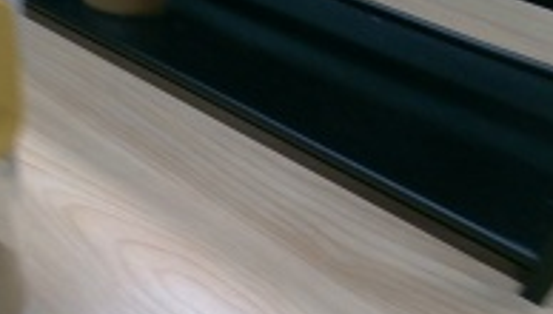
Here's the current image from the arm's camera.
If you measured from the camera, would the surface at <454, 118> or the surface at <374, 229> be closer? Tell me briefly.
The surface at <374, 229>.
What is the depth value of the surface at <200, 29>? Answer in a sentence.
The depth is 34.4 cm.
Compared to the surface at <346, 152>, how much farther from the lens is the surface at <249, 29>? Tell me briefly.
Roughly 8.7 cm.
